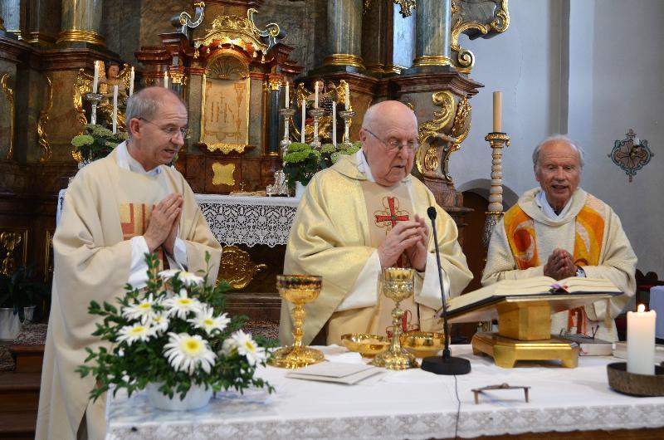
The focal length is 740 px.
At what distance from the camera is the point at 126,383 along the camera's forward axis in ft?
5.89

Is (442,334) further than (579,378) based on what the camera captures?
Yes

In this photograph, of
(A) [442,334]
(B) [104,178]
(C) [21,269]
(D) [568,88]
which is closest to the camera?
(A) [442,334]

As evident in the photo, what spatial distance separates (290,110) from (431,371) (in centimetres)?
442

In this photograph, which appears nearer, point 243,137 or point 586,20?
point 243,137

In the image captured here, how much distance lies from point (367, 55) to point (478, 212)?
11.1 feet

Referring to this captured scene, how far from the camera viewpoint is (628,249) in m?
3.52

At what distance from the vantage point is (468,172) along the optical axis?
32.5 ft

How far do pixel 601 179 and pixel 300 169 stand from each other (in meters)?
5.87

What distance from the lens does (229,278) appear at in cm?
646

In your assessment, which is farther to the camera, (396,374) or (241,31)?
(241,31)

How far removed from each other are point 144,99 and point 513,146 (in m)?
7.65

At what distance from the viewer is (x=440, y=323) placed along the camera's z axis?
138 inches

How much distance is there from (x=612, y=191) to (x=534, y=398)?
894 cm

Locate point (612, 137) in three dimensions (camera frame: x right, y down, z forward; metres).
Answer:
(3.87, -1.14, 10.26)

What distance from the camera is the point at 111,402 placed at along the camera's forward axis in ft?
6.48

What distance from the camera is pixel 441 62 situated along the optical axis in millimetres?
7398

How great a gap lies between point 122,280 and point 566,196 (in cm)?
207

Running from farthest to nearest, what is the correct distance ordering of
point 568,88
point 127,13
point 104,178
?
point 568,88, point 127,13, point 104,178

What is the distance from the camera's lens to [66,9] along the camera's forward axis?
6.93 metres

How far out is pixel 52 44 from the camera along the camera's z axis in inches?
279

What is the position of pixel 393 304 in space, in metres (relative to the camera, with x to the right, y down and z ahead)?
(0.29, 0.39, 3.43)

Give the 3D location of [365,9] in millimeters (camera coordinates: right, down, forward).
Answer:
(362, -2266, 7988)
